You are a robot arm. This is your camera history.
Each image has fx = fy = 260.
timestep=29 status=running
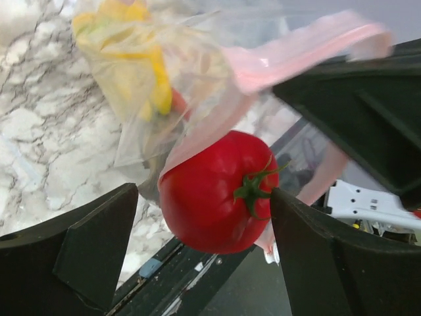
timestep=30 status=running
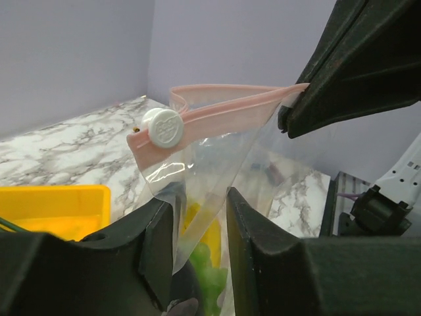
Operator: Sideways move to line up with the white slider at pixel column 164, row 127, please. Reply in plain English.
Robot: To line the gripper up with the white slider at pixel column 164, row 127, it needs to move 1.3 cm left.
